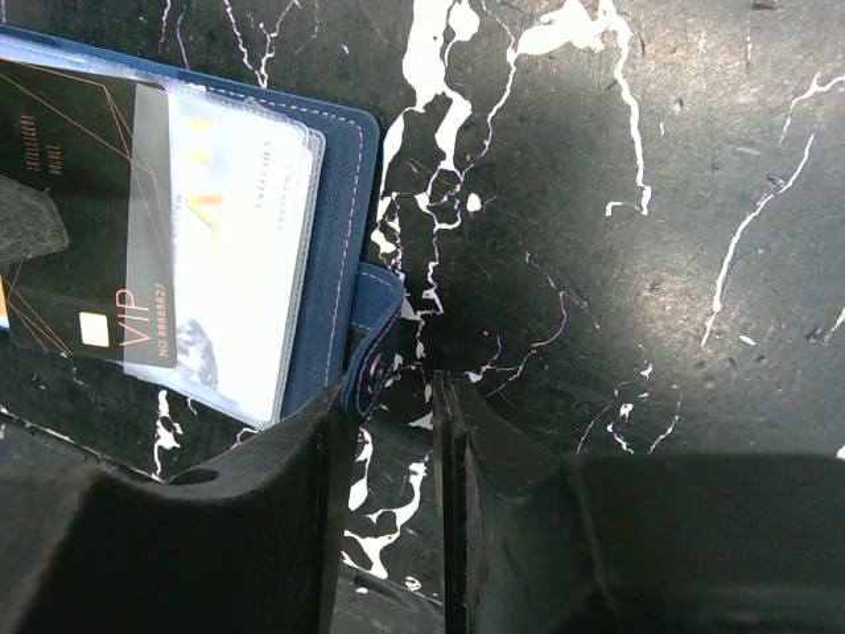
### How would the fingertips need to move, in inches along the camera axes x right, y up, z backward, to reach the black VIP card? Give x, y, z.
(-3.6, 2.8, 0.0)

